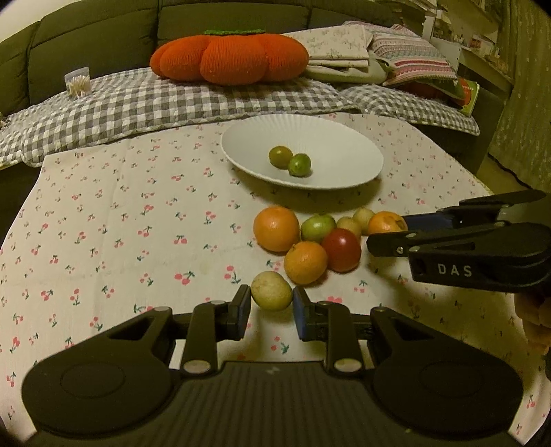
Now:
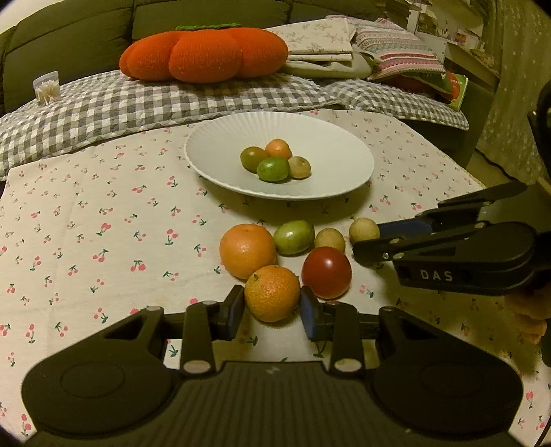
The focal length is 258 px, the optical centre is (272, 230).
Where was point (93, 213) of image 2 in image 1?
[135, 196]
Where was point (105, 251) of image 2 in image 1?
[149, 228]
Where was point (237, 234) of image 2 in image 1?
[269, 214]
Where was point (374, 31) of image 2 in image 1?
[390, 38]
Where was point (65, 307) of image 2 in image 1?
[112, 273]
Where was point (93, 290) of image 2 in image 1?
[139, 258]
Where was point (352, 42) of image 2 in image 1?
[368, 49]
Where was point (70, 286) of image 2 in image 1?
[116, 256]
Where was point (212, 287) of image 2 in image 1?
[247, 257]
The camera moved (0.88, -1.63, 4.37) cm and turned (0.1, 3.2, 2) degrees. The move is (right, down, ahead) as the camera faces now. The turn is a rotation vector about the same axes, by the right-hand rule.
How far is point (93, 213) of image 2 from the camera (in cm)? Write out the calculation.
Match in image 1: (135, 196)
Lens distortion: too large to triangulate
Depth by eye ≈ 22.8 cm
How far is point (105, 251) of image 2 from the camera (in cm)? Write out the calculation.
Match in image 1: (149, 228)
Lens distortion: too large to triangulate
Depth by eye ≈ 19.6 cm
